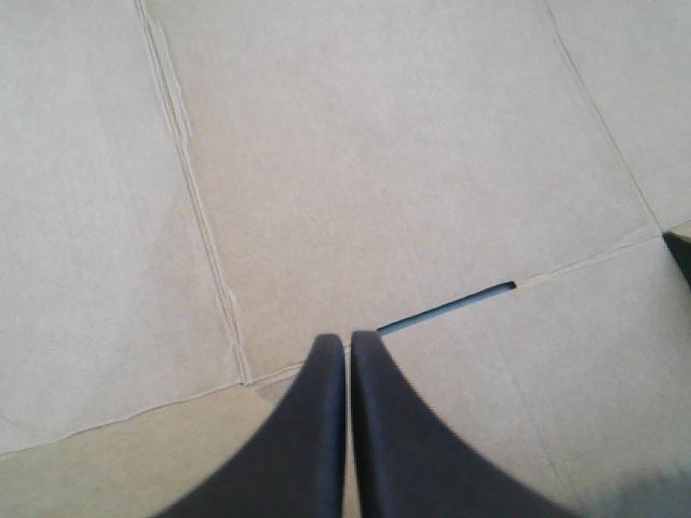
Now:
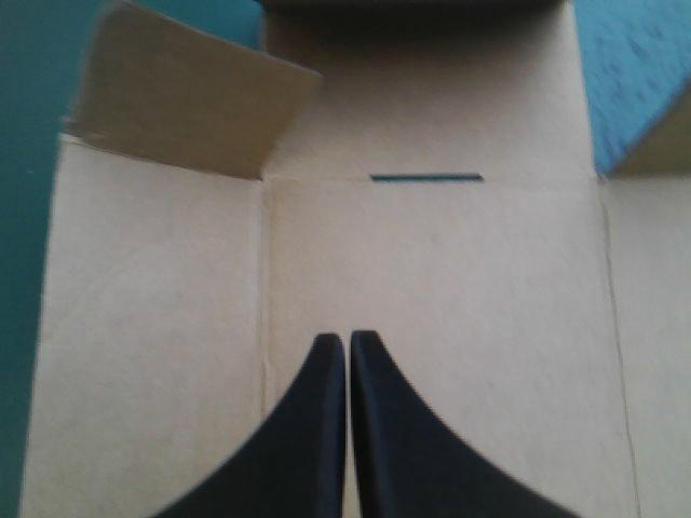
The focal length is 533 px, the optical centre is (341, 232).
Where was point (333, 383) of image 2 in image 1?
on the gripper
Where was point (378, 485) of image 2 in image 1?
on the gripper
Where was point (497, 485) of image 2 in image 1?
on the gripper
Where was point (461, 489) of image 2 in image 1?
on the gripper
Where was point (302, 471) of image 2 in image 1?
on the gripper
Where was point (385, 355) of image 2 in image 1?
on the gripper
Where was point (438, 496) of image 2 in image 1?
on the gripper
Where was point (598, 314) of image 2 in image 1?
out of view
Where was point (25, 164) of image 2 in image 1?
out of view
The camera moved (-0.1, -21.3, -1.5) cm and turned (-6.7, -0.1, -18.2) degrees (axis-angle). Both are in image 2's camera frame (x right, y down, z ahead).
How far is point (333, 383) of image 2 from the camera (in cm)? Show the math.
Same point in image 1: it moves with the camera, so can't triangulate
Depth by eye: about 9.3 cm
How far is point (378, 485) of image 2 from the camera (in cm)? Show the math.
Same point in image 1: it moves with the camera, so can't triangulate
Depth by eye: about 6.4 cm
